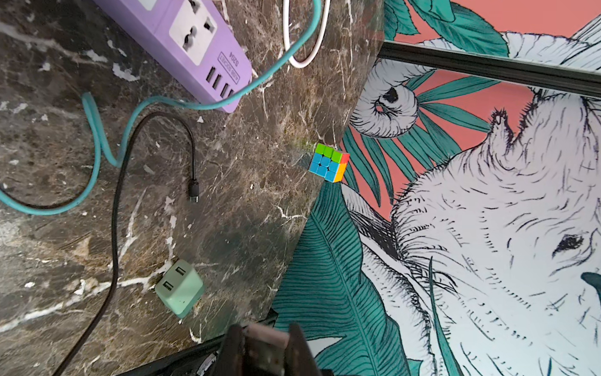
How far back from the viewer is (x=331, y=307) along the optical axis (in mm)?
709

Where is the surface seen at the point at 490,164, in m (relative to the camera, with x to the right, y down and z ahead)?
(0.420, -0.052, 0.700)

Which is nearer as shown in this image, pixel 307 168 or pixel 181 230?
pixel 181 230

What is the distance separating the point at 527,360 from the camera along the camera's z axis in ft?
1.96

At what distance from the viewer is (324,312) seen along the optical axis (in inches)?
27.98

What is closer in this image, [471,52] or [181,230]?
[181,230]

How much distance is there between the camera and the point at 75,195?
177 mm

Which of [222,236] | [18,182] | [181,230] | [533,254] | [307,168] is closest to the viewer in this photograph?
[18,182]

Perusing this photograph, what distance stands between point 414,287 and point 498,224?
215 mm

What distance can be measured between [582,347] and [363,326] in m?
0.37

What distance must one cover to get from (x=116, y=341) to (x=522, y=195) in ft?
2.52

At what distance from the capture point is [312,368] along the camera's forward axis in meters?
0.07

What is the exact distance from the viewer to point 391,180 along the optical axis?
74.5 cm

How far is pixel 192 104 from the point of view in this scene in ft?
0.77

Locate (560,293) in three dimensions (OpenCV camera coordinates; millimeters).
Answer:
(480, 182, 609)

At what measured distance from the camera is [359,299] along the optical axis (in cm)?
69.8

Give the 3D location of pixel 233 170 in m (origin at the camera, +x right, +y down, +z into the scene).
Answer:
(-0.083, -0.020, 0.340)

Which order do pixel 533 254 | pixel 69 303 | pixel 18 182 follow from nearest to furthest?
pixel 18 182 → pixel 69 303 → pixel 533 254

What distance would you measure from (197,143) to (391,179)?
1.896 feet

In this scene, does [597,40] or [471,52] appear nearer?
[597,40]

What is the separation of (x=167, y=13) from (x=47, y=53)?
0.07 metres

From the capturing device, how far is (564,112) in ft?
2.25

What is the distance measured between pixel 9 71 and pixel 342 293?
0.70m
